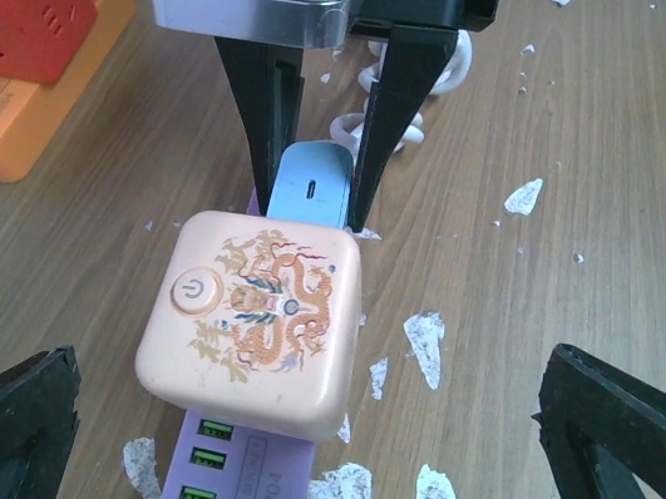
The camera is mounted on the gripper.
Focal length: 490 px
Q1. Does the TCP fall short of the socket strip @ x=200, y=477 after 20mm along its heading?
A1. Yes.

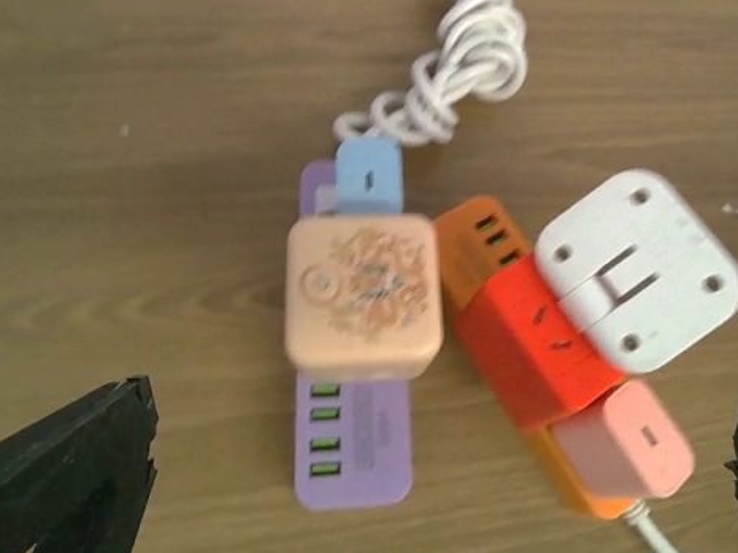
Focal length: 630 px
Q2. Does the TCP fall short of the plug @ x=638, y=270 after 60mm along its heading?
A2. Yes.

